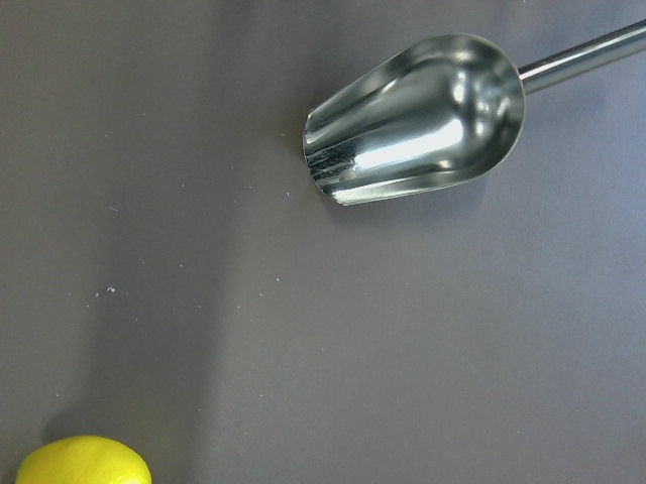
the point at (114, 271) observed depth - 337 mm.
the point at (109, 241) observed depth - 335 mm.
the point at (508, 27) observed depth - 347 mm.
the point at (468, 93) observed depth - 316 mm.
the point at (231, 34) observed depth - 334 mm.
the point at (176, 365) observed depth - 343 mm.
